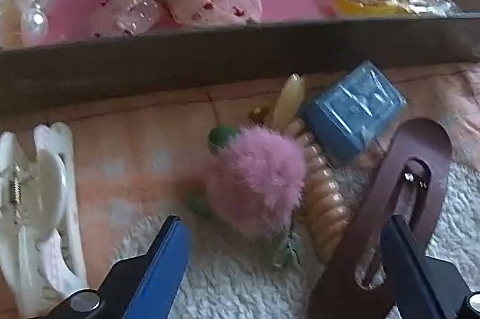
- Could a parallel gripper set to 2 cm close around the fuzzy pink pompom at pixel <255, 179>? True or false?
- false
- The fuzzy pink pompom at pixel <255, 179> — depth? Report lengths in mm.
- 134 mm
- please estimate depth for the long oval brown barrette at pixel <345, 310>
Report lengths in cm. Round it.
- 14 cm
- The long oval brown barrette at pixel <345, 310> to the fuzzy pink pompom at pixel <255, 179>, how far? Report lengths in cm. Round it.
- 6 cm
